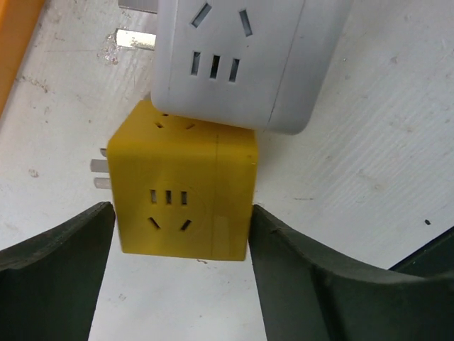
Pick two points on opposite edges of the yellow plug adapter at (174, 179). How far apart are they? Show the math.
Real span ≈ 5.6 cm
Endpoints: (110, 174), (253, 187)
Span in pixels = sqrt((253 - 110)^2 + (187 - 174)^2) = 144 px
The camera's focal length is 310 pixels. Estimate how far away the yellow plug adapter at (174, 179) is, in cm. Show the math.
Depth = focal length * real span / span in pixels = 310 * 5.6 / 144 = 12.1 cm
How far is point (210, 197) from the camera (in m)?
0.121
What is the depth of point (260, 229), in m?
0.119
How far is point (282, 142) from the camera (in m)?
0.170
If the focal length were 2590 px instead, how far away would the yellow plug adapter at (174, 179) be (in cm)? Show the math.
Depth = focal length * real span / span in pixels = 2590 * 5.6 / 144 = 100.7 cm
